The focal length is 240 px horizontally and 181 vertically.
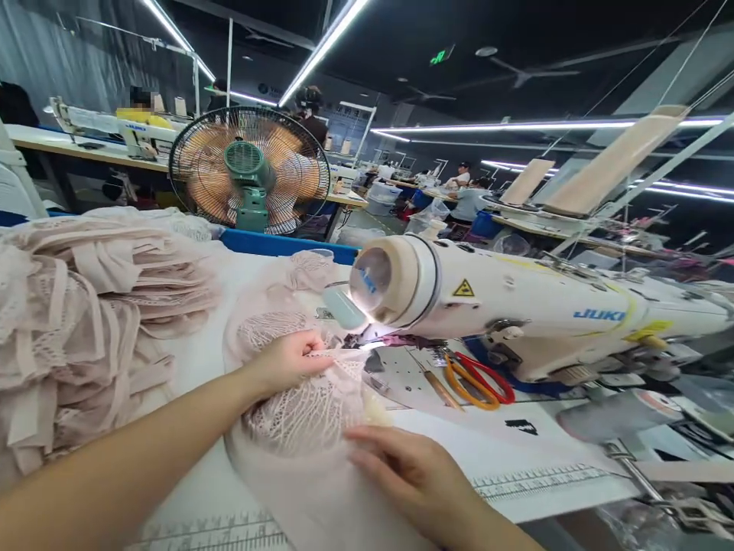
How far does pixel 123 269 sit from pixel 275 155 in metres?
0.735

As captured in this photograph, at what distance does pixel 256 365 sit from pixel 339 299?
118 millimetres

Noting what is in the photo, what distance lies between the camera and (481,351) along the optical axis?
497 mm

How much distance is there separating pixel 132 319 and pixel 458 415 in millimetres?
421

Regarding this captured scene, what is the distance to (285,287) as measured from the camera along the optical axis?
0.419 m

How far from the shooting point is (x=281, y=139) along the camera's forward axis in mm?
747

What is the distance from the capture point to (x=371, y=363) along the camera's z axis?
0.367 metres

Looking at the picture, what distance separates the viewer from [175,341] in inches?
10.38

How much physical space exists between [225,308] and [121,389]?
0.580 feet

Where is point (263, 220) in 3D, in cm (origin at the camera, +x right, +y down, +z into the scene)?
(-30.8, -21.9, 67.1)

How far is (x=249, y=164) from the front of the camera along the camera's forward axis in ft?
1.803

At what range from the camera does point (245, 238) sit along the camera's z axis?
643 millimetres

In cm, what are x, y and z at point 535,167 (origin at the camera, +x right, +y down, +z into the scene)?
(31.1, -27.5, 53.8)

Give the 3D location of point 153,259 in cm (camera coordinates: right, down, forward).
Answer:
(-26.9, -2.8, 25.6)

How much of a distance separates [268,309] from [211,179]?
0.651m

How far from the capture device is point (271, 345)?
0.243 m

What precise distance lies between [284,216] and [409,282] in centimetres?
76.7

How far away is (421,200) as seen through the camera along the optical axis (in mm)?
4456
